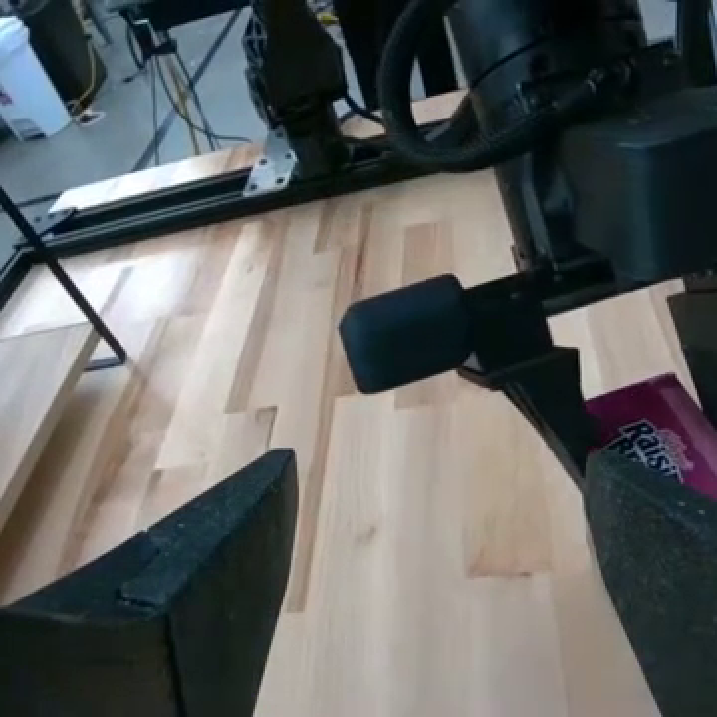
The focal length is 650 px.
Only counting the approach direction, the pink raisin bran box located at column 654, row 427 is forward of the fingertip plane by 10.3 centimetres.
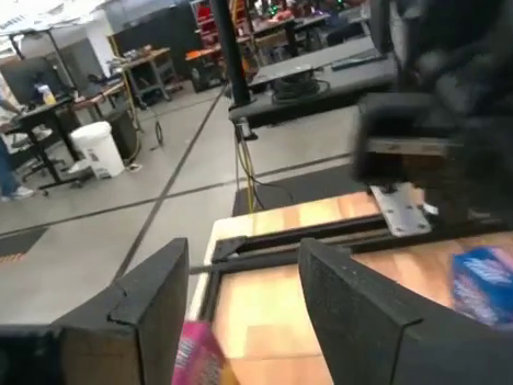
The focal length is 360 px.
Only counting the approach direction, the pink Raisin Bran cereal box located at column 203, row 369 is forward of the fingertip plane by 12.1 centimetres.
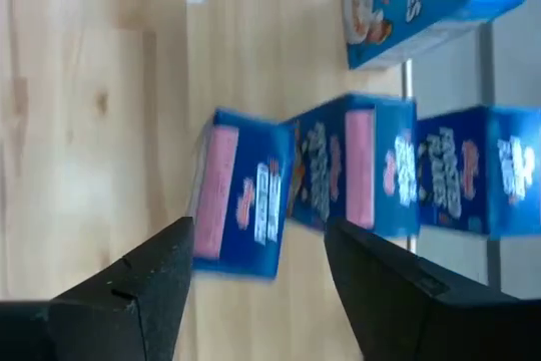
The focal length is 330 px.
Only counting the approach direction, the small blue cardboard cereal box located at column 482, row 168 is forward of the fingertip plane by 7.1 centimetres.
